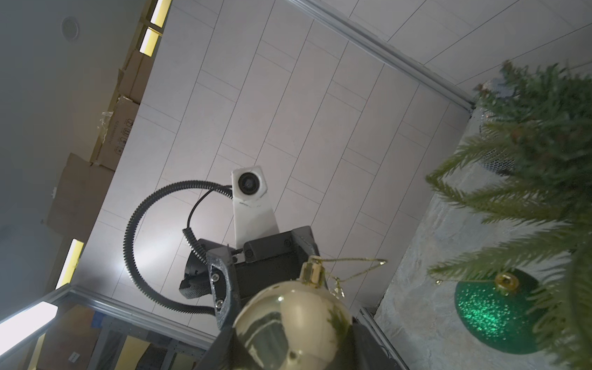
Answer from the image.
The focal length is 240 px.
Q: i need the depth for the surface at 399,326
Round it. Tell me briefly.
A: The surface at 399,326 appears at a camera distance of 0.65m.
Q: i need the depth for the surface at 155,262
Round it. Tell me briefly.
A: The surface at 155,262 appears at a camera distance of 0.75m.
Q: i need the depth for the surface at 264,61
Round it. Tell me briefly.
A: The surface at 264,61 appears at a camera distance of 0.72m.
